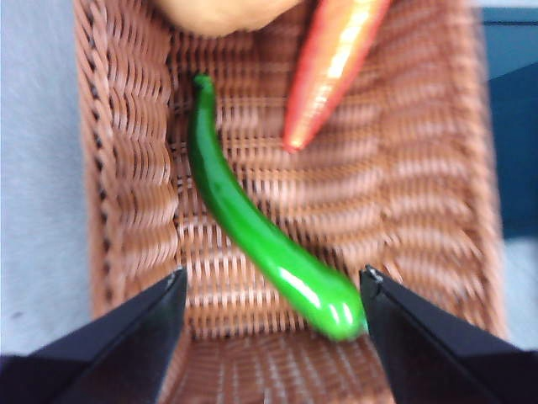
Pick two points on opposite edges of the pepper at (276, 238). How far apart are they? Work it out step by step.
Physical size: about 14.5 cm
Edge pixels: (191, 117), (347, 340)
Apparent size = sqrt((347 - 191)^2 + (340 - 117)^2) = 272 px
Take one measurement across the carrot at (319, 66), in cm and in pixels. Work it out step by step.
Physical size: about 3.3 cm
Edge pixels: (299, 57), (352, 81)
Apparent size = sqrt((352 - 299)^2 + (81 - 57)^2) = 58 px
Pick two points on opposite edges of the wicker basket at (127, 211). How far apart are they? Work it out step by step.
Physical size: about 18.8 cm
Edge pixels: (88, 208), (495, 189)
Apparent size = sqrt((495 - 88)^2 + (208 - 189)^2) = 407 px
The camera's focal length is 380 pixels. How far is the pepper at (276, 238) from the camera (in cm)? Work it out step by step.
Distance = focal length * physical size / apparent size = 380 * 14.5 / 272 = 20.3 cm
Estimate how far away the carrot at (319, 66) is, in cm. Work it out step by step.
Distance = focal length * physical size / apparent size = 380 * 3.3 / 58 = 21.6 cm
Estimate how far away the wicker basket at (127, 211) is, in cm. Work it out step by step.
Distance = focal length * physical size / apparent size = 380 * 18.8 / 407 = 17.6 cm
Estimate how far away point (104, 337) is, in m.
0.085
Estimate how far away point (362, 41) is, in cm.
20.9
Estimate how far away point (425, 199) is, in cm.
21.7
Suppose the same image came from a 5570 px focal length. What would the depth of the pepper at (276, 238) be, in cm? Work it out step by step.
Distance = focal length * physical size / apparent size = 5570 * 14.5 / 272 = 296.9 cm
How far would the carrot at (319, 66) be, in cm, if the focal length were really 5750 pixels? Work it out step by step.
Distance = focal length * physical size / apparent size = 5750 * 3.3 / 58 = 327.2 cm
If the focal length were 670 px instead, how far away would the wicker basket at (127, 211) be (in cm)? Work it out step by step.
Distance = focal length * physical size / apparent size = 670 * 18.8 / 407 = 30.9 cm
